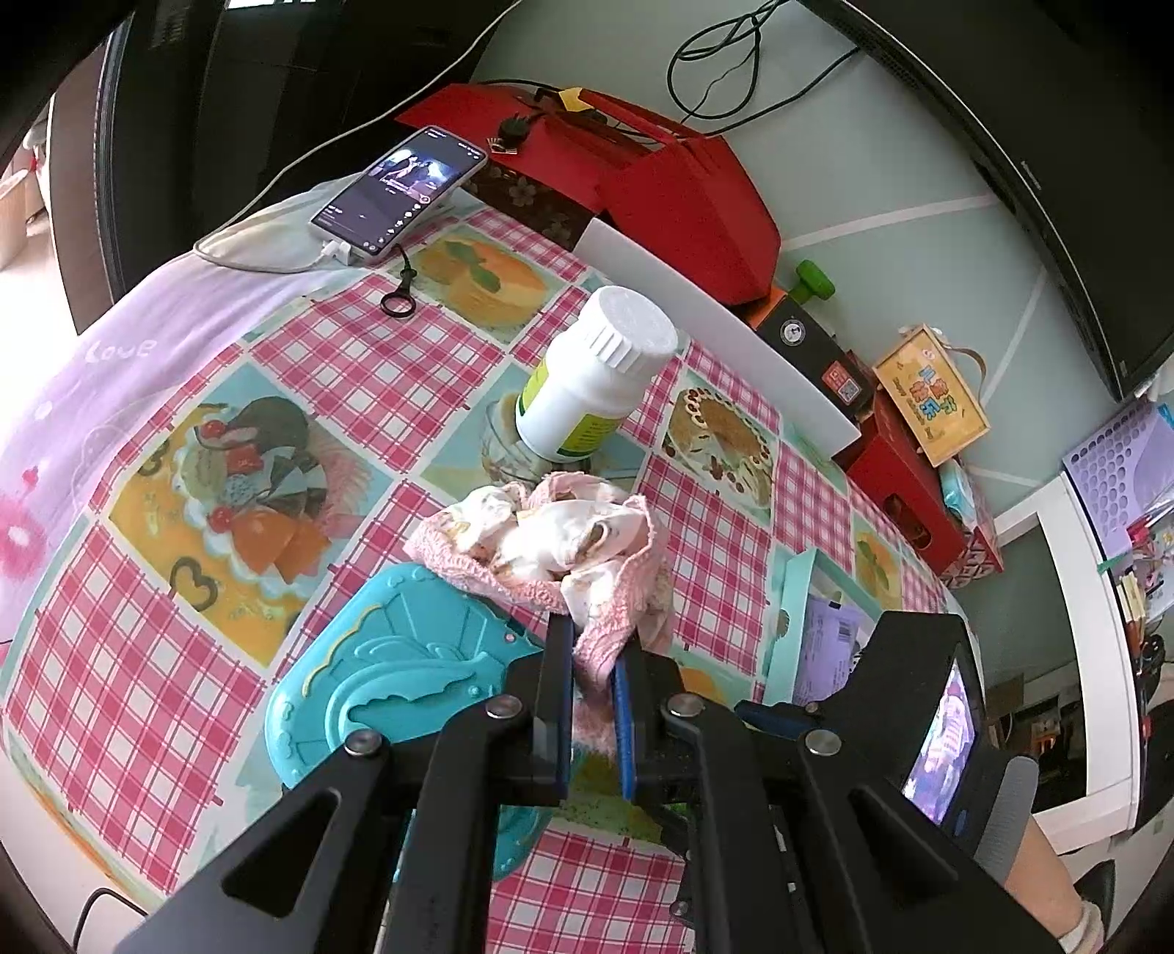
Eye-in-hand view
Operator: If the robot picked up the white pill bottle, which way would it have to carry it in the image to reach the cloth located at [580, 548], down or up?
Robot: down
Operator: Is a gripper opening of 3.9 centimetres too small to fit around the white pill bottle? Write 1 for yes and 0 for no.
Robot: 1
